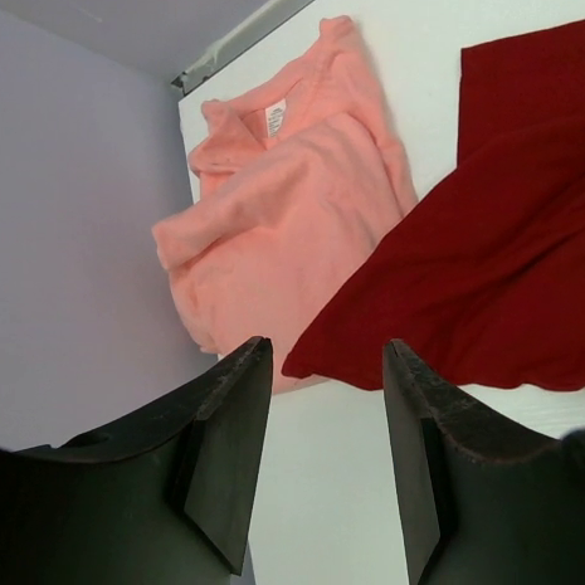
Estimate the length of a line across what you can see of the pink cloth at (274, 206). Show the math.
Physical size ≈ 29.0 cm
Endpoints: (192, 337), (368, 61)
Size in the image = √((368 − 192)² + (337 − 61)²) = 327 px
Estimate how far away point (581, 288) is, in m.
0.307
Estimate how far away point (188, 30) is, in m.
0.511
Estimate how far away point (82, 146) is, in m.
0.470
